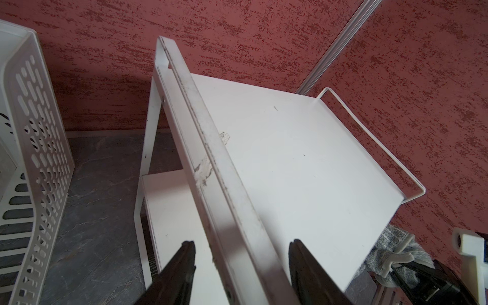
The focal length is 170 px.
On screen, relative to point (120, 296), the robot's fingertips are higher.
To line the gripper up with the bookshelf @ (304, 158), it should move 6.2 cm to the right and 0.6 cm up.
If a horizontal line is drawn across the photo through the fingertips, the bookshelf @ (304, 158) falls above it.
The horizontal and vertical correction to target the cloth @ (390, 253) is 25.7 cm to the right and 19.2 cm down.
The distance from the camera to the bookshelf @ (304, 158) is 17.0 cm.
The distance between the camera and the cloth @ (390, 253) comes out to 29.5 cm.
